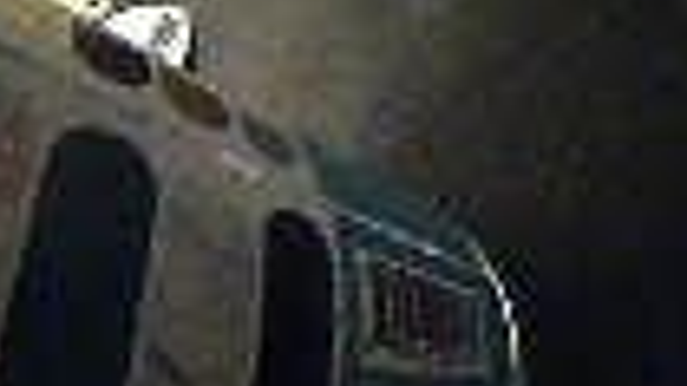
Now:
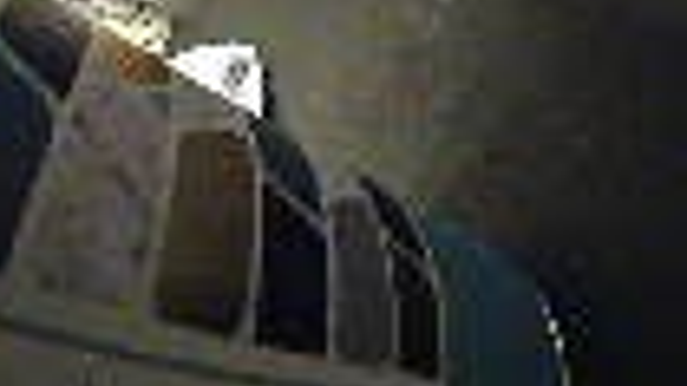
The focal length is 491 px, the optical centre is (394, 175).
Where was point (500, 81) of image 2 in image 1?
[421, 41]
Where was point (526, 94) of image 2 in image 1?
[444, 54]
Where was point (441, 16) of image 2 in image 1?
out of view
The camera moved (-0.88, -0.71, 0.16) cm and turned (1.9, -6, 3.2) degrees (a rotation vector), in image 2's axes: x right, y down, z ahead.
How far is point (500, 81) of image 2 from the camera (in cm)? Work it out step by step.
In image 1: (421, 41)
Lens distortion: small
Without the rotation = (421, 41) rotated by (-1.9, 6, -3.2) degrees = (465, 54)
Shift in x = 465 - 500 = -35 px
Pixels from centre = 465 - 394 = 71 px
Depth = (focal length · move right - pixels from centre · move ahead) / shift = (491 · (-0.88) - 71 · 0.16) / (-35) = (-432.08 - 11.36) / (-35) = -443.44 / (-35) = 12.7 cm
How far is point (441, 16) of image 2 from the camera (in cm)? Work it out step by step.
In image 1: out of view, so can't triangulate
Depth by eye ≈ 14.7 cm
